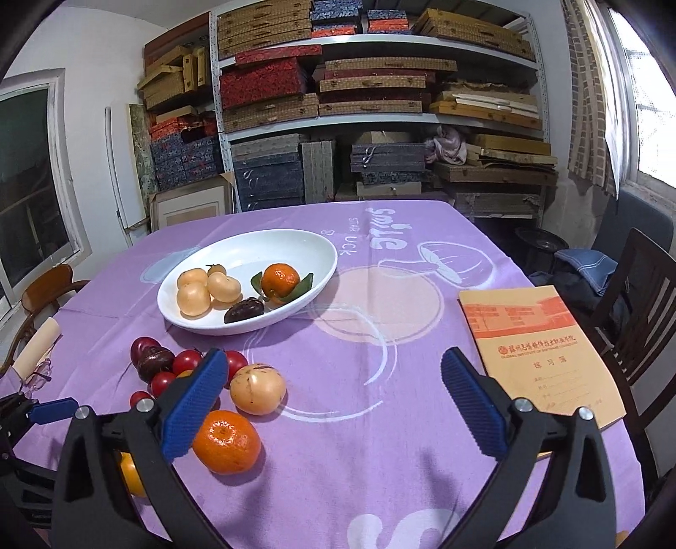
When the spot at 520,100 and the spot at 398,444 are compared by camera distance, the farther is the spot at 520,100.
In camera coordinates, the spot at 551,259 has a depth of 101 cm.
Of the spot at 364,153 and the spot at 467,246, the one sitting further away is the spot at 364,153.
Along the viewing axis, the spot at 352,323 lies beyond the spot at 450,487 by 16 cm.
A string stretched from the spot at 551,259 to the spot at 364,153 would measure 116 cm.
